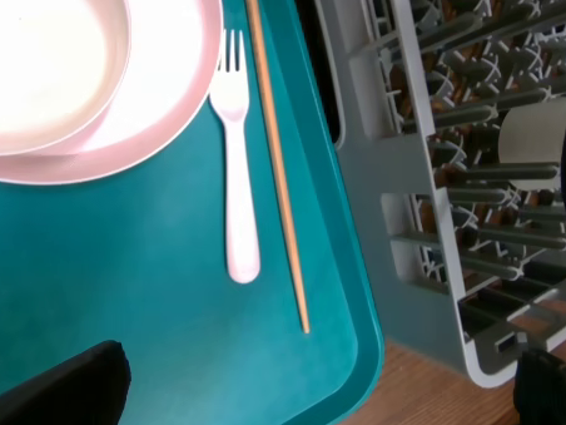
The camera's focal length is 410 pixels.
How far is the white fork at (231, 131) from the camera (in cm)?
26.3
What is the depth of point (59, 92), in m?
0.22
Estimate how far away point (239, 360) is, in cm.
28.2
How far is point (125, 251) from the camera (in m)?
0.24
